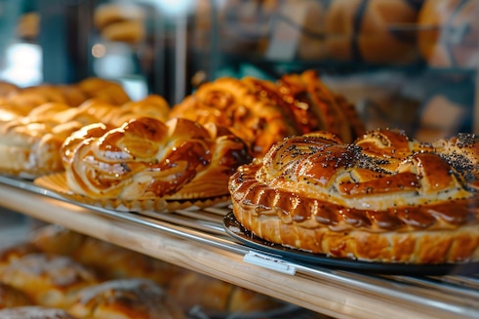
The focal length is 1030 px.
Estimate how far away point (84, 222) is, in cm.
110.8
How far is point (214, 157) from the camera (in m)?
1.108
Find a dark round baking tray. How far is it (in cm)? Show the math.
Location: (341, 262)
Endpoints: (224, 229), (478, 272)
Span in pixels = sqrt((478 - 224)^2 + (272 - 229)^2) = 258 px
Physical span: about 22.0 cm
Distance from the camera = focal length * physical span / span in pixels = 1030 * 22.0 / 258 = 87.8 cm
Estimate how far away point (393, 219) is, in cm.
85.2
